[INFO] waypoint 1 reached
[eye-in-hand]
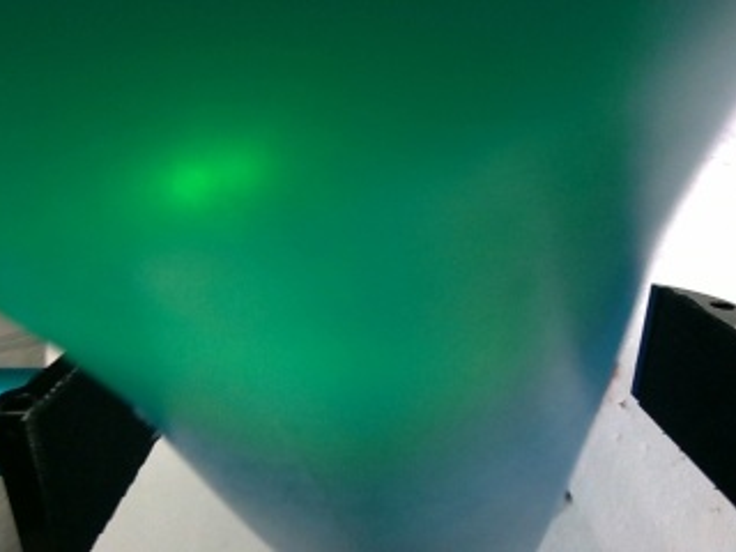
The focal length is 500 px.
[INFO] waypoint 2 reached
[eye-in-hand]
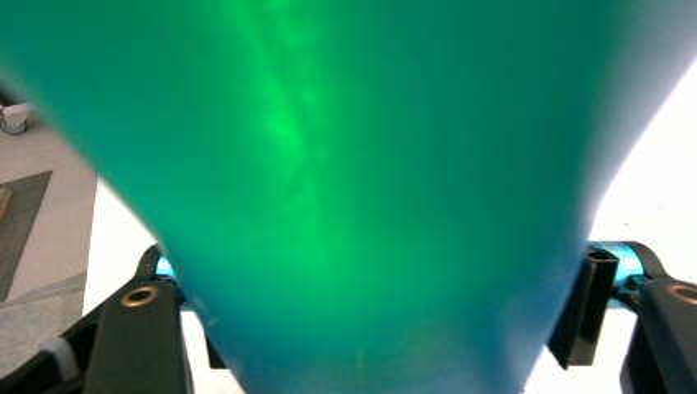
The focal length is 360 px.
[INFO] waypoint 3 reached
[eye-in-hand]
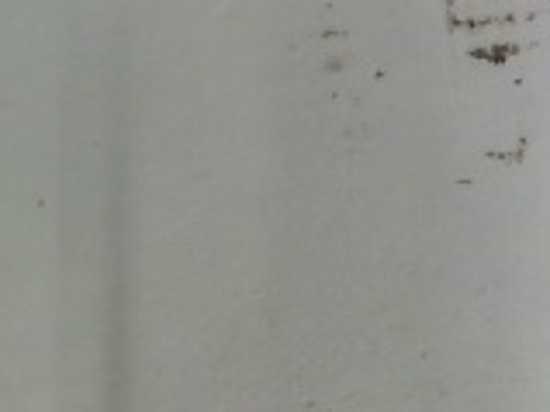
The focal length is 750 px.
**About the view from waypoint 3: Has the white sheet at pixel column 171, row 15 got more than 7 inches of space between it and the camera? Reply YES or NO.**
YES

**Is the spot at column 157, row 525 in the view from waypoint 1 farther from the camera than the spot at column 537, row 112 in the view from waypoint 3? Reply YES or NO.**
NO

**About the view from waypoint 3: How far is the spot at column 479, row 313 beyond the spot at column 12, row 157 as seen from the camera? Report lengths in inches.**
around 1.5 inches

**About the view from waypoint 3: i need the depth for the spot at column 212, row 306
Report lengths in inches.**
around 9.5 inches

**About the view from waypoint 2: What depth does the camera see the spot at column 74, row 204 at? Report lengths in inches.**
around 51.7 inches

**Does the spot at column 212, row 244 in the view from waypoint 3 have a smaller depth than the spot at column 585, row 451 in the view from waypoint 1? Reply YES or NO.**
NO

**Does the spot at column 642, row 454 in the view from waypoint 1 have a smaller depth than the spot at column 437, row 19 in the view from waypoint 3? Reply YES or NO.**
YES

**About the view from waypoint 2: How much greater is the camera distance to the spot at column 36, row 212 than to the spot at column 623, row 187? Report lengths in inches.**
around 43.4 inches

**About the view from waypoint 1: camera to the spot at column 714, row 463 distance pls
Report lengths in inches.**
around 3.2 inches

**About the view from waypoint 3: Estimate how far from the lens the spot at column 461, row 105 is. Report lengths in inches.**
around 10.3 inches

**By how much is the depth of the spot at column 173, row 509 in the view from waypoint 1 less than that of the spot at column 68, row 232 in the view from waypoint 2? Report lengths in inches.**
41.4 inches

